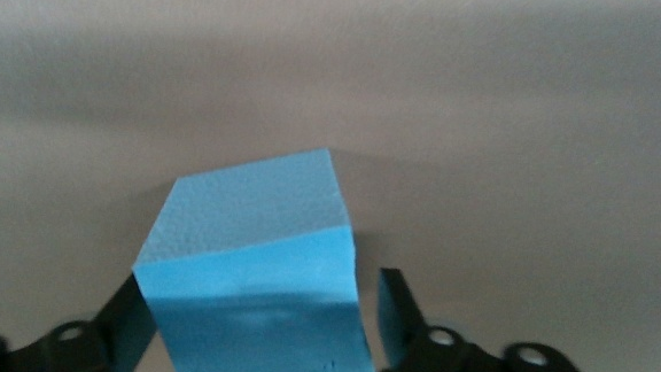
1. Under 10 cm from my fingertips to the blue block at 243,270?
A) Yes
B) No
A
